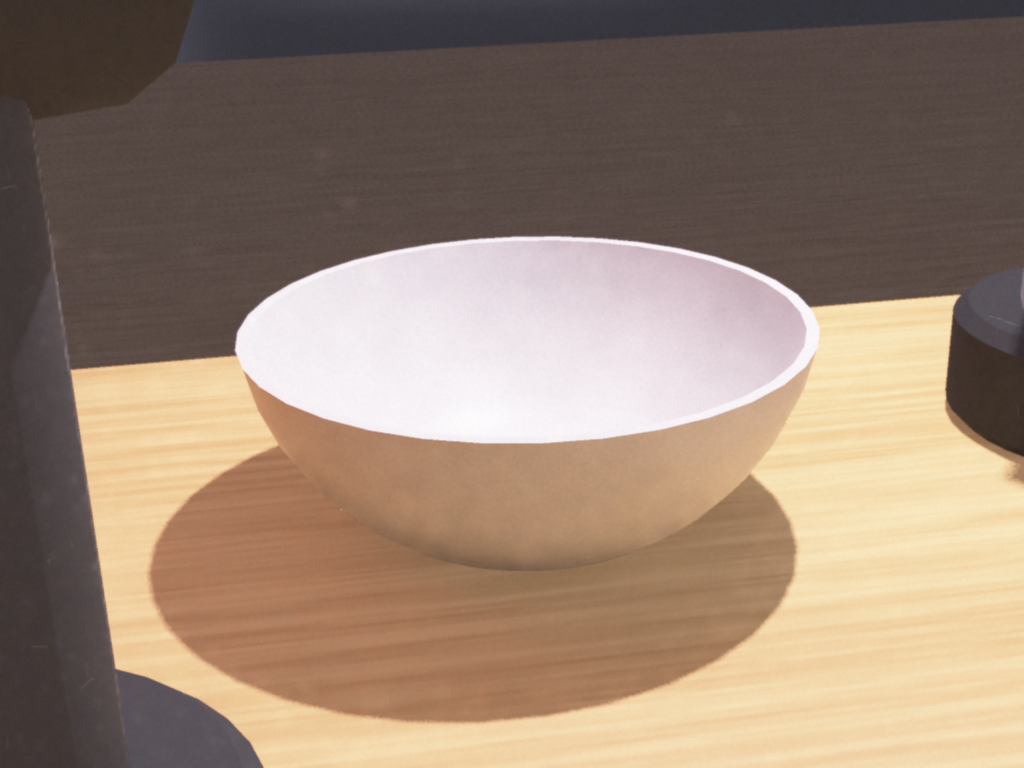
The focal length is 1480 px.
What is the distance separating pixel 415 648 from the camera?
338 mm

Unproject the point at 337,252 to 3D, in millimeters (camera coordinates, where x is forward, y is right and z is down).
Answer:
(2634, -310, -234)

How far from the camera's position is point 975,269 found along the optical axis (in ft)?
8.07

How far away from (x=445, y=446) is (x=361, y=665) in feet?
0.19

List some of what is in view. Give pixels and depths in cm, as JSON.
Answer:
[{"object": "bowl", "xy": [528, 376], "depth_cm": 44.1}]

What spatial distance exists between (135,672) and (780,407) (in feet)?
0.52

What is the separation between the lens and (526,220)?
279.0 cm

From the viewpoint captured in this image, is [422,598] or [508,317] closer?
[422,598]

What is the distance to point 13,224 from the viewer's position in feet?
0.61

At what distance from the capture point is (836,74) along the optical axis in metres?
4.00

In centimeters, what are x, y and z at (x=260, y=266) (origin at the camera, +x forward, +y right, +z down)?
(257.0, -43.6, -20.4)

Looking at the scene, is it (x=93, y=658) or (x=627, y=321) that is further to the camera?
(x=627, y=321)

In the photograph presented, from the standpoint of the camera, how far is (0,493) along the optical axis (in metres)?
0.19

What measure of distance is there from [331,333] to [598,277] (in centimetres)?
8.2

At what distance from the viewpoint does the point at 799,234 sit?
104.94 inches

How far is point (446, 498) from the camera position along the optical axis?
32.4cm

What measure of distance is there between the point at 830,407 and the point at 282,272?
2145 millimetres

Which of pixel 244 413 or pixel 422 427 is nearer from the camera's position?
pixel 422 427
